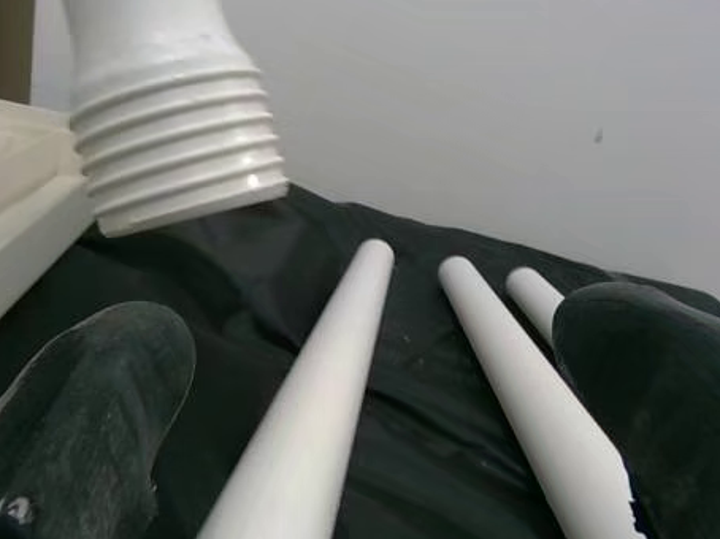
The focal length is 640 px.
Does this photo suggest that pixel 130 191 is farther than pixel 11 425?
Yes

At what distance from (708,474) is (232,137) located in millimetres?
119

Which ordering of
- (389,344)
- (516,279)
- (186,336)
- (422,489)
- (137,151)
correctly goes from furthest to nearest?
(516,279)
(389,344)
(422,489)
(137,151)
(186,336)

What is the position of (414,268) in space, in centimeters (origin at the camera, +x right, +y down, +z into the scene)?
(3.8, -0.1, 45.4)

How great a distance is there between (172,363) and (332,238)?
39.6 centimetres

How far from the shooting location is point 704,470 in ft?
0.236

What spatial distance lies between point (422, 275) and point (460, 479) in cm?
21.4

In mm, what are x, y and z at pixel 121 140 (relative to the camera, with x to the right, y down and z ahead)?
(-57, -31, 149)

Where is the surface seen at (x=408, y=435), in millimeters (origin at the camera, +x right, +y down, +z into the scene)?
(19, 67, 263)

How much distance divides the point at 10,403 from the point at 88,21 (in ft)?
0.398

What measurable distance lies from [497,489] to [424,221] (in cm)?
40.0

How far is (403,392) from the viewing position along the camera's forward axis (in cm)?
28.6

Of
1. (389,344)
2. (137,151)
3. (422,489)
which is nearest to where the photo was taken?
(137,151)

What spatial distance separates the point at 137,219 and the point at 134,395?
0.086 m

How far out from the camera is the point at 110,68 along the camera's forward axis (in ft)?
0.489

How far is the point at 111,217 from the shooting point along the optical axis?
0.504ft

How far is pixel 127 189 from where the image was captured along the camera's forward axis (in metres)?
0.151

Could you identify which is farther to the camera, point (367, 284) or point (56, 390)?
point (367, 284)

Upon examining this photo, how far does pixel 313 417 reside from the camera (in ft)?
0.693

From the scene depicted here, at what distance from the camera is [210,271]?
384 mm

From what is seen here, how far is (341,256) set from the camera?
45.5cm

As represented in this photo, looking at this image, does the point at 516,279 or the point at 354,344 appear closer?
the point at 354,344

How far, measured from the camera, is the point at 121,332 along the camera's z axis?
0.079 meters
